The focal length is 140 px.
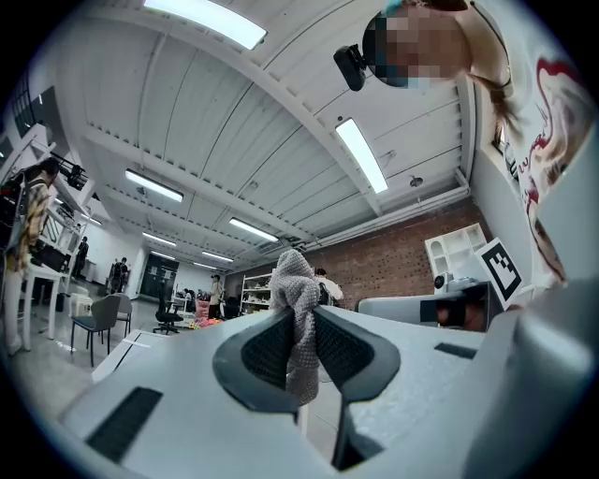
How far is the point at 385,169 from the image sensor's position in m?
1.981

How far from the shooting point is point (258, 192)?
2563 millimetres

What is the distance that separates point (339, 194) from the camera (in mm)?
2574

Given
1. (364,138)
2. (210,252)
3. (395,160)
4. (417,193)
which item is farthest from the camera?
(210,252)

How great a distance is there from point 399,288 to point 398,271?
328mm

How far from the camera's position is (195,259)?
519.6 cm

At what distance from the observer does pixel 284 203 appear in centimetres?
287.6

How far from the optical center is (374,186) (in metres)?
1.867

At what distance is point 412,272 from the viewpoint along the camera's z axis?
2.231 m

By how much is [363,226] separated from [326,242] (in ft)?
3.488

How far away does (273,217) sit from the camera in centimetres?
322.1

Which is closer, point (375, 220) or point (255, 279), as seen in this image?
point (375, 220)

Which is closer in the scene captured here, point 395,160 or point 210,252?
point 395,160

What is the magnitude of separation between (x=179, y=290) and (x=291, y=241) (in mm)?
5268

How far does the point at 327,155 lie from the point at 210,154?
1773mm

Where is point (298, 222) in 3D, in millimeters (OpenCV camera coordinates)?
(-81, -384, 3518)

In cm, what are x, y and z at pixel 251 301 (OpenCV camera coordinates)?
(-170.6, 219.9, 444.2)
